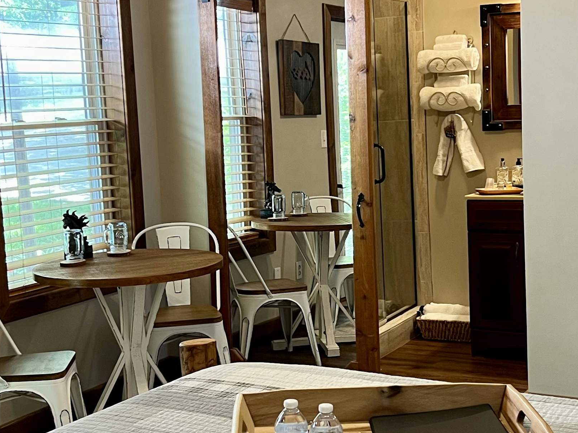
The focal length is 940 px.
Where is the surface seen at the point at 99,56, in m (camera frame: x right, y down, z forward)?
(-0.94, -0.80, 4.70)

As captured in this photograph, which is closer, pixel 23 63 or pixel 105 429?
pixel 105 429

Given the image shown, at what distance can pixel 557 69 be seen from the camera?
402 cm

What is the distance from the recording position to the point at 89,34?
465 centimetres

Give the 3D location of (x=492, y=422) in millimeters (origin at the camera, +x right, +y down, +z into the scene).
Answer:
(413, 418, 1908)

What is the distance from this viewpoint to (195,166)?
4942 millimetres

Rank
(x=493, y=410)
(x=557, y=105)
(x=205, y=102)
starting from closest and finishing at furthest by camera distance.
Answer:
1. (x=493, y=410)
2. (x=557, y=105)
3. (x=205, y=102)

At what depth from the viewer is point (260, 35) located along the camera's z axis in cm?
477

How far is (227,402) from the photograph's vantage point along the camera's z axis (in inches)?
87.5

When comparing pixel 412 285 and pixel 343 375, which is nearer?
pixel 343 375

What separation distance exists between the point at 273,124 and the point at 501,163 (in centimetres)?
160

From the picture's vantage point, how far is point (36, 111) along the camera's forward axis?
4328 millimetres

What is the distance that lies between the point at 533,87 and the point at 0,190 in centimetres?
237

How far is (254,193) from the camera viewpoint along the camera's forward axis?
4.87 metres

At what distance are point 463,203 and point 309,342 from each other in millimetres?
1478

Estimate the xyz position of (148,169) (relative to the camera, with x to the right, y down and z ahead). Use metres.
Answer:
(-0.74, -0.25, 4.99)

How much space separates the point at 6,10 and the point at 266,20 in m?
1.27

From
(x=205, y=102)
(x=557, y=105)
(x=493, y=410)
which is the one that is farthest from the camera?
(x=205, y=102)

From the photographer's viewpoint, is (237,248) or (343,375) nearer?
(343,375)

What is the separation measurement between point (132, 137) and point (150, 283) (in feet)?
4.58

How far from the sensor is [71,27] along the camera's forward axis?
14.9ft

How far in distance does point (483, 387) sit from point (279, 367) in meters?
0.63

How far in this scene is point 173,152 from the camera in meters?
5.02
